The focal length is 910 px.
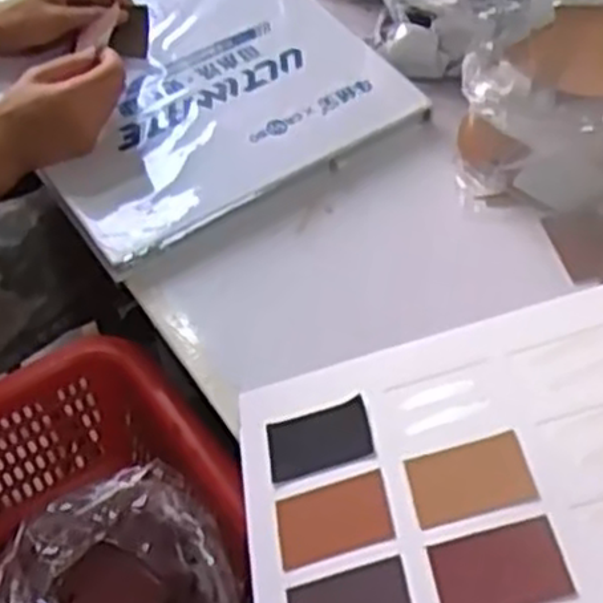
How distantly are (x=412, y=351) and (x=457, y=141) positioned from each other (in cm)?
23.0

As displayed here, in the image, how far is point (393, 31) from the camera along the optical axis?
2.679 feet

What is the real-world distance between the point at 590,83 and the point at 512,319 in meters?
0.21

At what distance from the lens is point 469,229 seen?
732 millimetres

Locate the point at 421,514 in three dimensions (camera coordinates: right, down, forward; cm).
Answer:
(6.8, 12.0, 51.7)

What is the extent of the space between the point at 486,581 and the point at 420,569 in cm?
3.6

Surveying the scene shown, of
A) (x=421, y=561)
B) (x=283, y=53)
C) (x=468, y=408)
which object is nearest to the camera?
(x=421, y=561)

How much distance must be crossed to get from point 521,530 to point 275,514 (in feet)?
0.48

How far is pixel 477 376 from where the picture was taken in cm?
58.0

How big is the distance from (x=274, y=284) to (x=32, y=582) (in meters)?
0.28

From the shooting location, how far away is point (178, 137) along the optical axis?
0.75m

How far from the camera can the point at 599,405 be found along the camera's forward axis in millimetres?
533

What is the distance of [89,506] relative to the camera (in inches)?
27.15

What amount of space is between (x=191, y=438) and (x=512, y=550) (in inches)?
10.54

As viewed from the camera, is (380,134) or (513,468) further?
(380,134)

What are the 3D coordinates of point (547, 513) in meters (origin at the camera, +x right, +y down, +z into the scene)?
(0.133, 0.115, 0.497)

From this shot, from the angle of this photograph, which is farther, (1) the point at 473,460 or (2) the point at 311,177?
(2) the point at 311,177

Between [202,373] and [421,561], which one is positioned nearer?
[421,561]

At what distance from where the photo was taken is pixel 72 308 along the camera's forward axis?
0.85 meters

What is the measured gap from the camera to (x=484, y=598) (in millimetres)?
475

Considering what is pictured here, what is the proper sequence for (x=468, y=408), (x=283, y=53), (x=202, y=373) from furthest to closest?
(x=283, y=53) > (x=202, y=373) > (x=468, y=408)

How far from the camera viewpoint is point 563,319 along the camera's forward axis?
23.45 inches

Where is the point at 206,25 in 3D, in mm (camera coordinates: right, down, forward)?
(-87, -253, 837)
